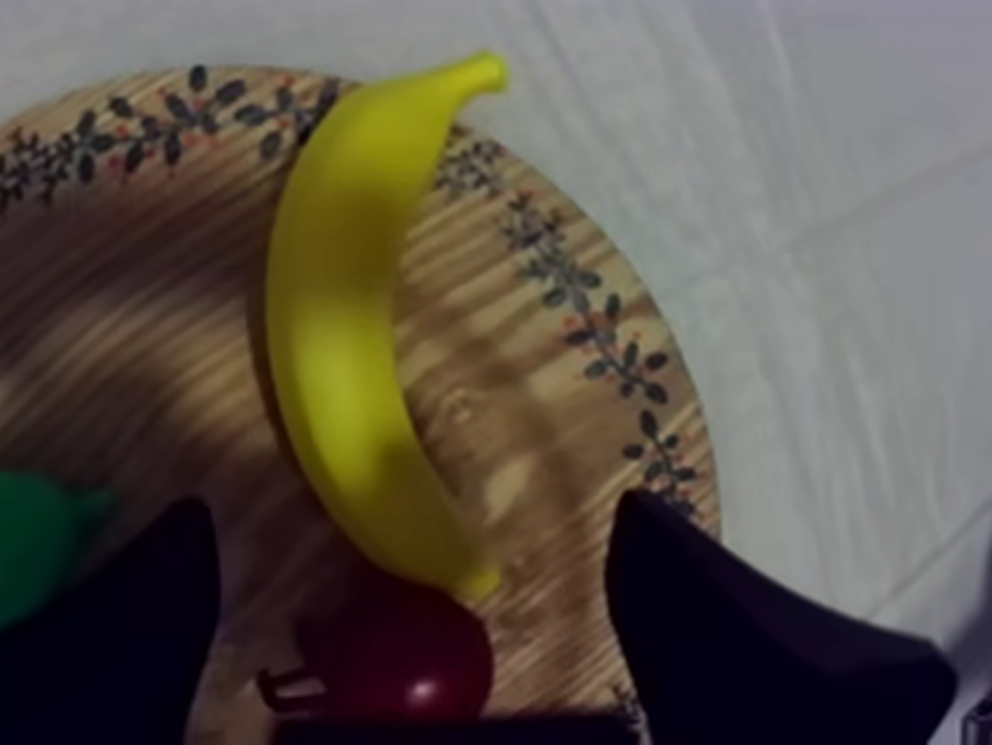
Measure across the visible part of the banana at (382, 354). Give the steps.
True size ≈ 13.3 cm
Edge pixels: (380, 564), (386, 81)
Size in pixels = √((386 − 380)² + (564 − 81)²) = 483 px
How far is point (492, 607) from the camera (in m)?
0.247
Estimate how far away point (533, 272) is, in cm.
23.7
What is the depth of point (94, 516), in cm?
20.2
